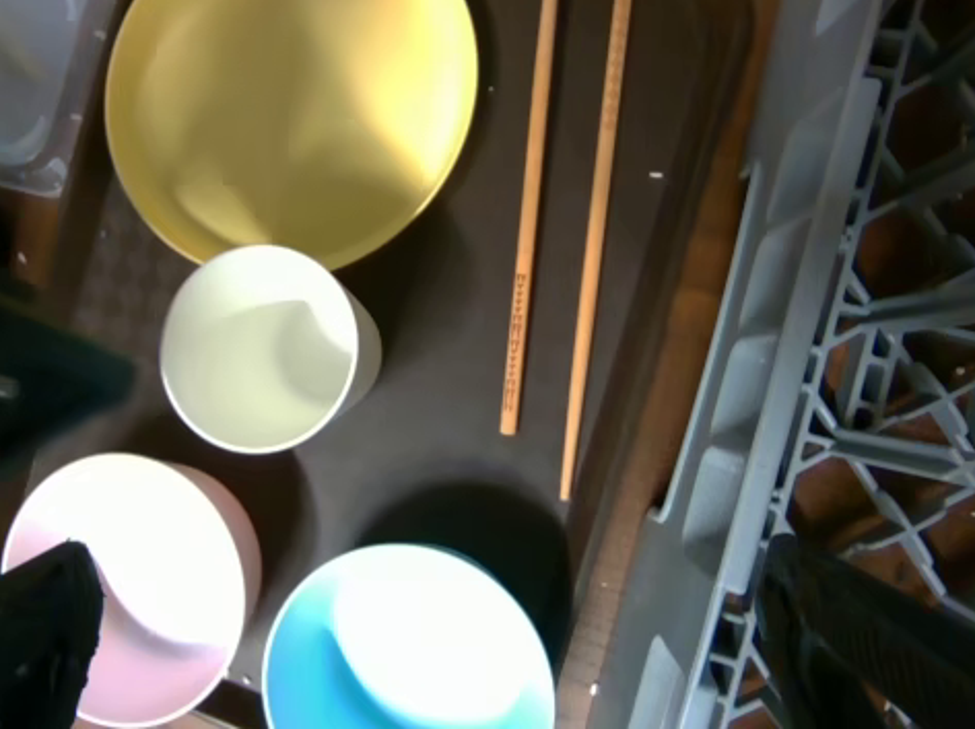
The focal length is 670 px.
How wide should I open the fingers to get around the cup @ (x=271, y=351)?

3.1 inches

From where this photo was taken, how far away is the yellow plate @ (x=289, y=99)?

13.0 inches

Estimate the camera's range to the cup @ (x=271, y=351).

10.0 inches

